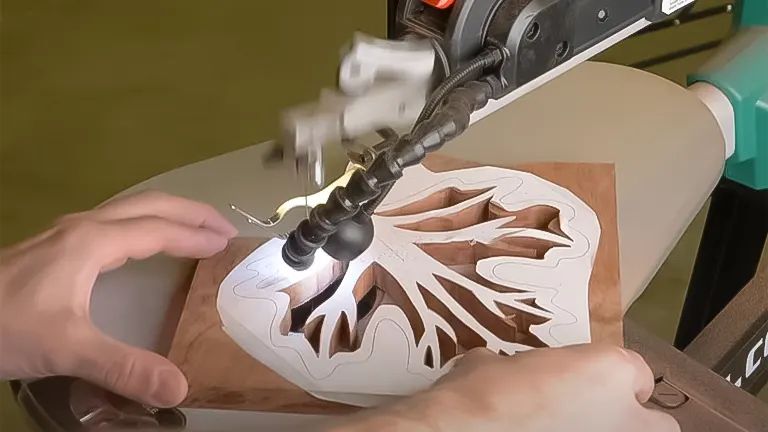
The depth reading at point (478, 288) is 117 cm.
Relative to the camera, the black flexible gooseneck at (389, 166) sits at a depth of 104 cm.
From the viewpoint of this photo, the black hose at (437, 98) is 105 cm away.
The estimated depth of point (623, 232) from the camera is 123 cm.
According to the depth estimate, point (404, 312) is 116 cm from the camera.
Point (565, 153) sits 131 cm from the camera.
